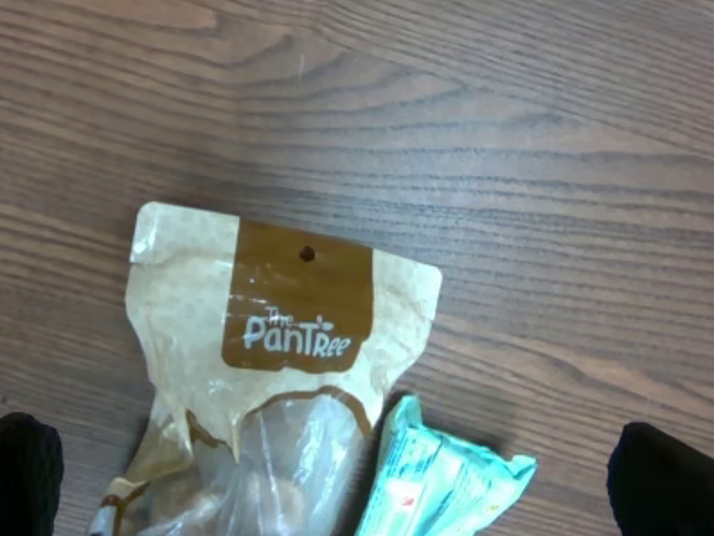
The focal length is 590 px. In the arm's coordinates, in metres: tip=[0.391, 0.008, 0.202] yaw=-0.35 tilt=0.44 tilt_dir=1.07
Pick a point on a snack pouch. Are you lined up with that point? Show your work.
Snack pouch: pixel (281, 313)
Spot straight below the gripper: (300, 313)
Error right in the picture ~ -0.009 m
Error up in the picture ~ 0.000 m
Picture right, in the arm's axes = (cos(yaw), sin(yaw)) = (cos(-0.35), sin(-0.35)) = (0.939, -0.343)
Picture up, in the arm's axes = (-sin(yaw), cos(yaw)) = (0.343, 0.939)
Move = error right * picture right + error up * picture up = -0.009 * (0.939, -0.343) + 0.000 * (0.343, 0.939) = (-0.008, 0.003) m
New position = tip + move = (0.391, 0.008) + (-0.008, 0.003) = (0.383, 0.011) m
Distance to move = sqrt((-0.008)**2 + 0.003**2) = 0.009 m
Lined up (within 0.02 m)? 0.009 < 0.02, so yes
